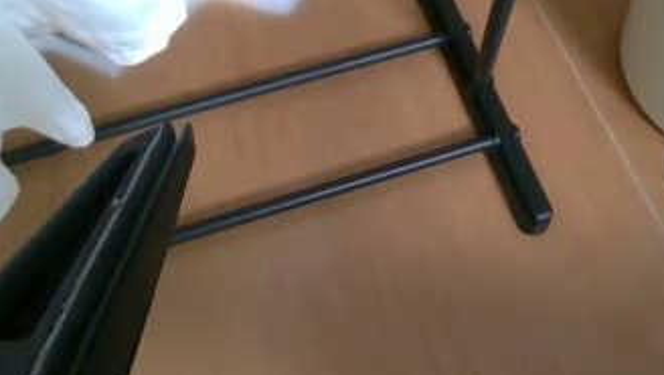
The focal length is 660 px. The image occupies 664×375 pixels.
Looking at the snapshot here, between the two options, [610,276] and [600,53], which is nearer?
[610,276]

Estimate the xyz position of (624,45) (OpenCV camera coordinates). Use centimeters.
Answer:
(37.9, -18.4, 82.6)

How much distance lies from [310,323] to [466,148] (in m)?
0.281

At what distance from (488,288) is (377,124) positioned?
0.251 m

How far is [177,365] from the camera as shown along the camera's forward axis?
759 millimetres

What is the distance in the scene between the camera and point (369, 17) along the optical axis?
927mm

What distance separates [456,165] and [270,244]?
24.9 cm

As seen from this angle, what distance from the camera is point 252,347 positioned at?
759 millimetres

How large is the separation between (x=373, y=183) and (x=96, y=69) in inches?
15.92

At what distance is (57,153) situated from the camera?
34.16 inches

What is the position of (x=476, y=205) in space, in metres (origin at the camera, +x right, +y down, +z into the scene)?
(0.179, 0.021, 0.804)

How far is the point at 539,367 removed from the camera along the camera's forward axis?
72.4cm

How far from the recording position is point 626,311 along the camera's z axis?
739mm

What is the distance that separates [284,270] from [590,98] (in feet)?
1.494

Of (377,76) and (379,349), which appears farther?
(377,76)

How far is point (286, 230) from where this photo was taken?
810 millimetres

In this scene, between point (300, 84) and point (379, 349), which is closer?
point (379, 349)

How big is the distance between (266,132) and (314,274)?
0.199 metres

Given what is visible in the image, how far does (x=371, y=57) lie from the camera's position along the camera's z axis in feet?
2.872

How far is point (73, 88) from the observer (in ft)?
2.945

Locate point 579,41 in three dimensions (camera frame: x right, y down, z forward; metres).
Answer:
(0.346, -0.203, 0.893)
